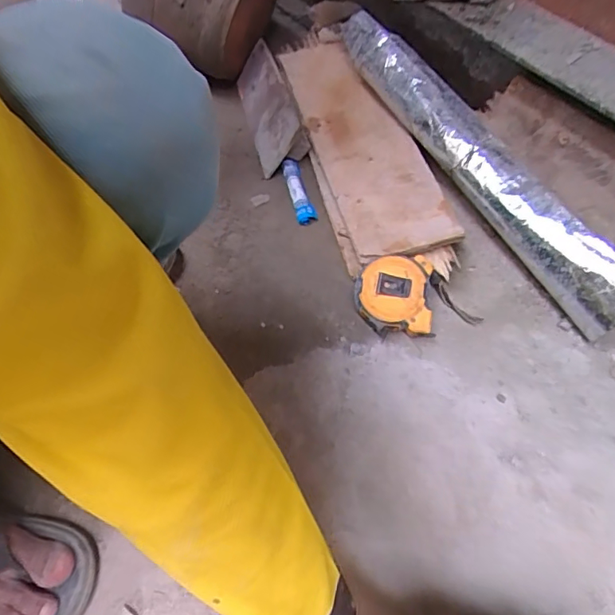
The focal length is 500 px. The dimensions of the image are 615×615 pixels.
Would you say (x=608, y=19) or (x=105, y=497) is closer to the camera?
(x=105, y=497)

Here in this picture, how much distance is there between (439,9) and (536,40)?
0.144 metres

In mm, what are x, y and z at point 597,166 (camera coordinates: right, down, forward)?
(306, -149, 524)

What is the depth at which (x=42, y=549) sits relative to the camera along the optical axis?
0.415 meters

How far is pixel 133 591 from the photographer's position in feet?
1.360

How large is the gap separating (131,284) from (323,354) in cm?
35.6

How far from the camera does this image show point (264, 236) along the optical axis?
0.603 m

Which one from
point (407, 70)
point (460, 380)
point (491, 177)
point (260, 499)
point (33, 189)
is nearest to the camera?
point (33, 189)

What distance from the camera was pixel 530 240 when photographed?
51.5 cm

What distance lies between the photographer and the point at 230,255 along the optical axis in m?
0.590

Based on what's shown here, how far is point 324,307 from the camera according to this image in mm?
544

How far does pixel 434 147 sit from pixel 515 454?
13.77 inches

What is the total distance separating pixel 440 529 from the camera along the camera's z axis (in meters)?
0.435

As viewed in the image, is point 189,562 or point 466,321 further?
point 466,321

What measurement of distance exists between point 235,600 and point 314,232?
1.438ft

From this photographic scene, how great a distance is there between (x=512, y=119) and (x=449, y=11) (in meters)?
0.181

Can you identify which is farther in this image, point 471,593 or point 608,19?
point 608,19

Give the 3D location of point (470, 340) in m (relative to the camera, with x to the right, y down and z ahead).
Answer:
(0.170, 0.035, 0.520)

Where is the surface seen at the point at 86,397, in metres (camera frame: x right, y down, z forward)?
(-0.079, 0.032, 0.178)

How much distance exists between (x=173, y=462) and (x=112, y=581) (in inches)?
11.99

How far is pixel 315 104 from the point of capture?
71.9cm

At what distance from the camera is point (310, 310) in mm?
546

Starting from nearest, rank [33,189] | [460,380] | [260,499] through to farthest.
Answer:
[33,189] < [260,499] < [460,380]
